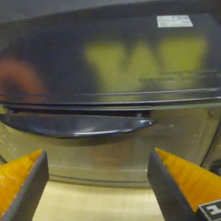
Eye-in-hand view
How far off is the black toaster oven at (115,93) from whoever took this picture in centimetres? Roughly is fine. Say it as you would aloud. seventeen centimetres
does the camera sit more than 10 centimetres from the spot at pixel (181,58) yes
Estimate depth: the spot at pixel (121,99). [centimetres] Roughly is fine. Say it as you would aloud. seventeen centimetres
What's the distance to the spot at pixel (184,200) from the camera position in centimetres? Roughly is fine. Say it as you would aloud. nine centimetres
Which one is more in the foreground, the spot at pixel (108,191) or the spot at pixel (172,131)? the spot at pixel (172,131)
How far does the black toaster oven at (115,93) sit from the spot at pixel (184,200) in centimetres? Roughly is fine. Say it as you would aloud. eleven centimetres
